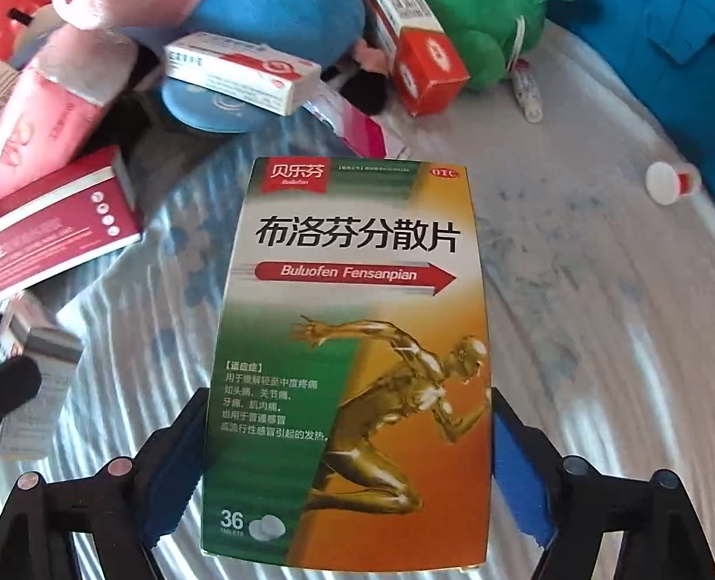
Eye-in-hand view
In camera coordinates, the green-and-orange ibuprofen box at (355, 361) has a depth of 10 centimetres.
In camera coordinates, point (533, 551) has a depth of 9 centimetres.
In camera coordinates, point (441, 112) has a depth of 17 centimetres.
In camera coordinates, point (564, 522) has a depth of 5 centimetres.
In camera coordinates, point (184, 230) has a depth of 14 centimetres.
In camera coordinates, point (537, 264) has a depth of 13 centimetres.
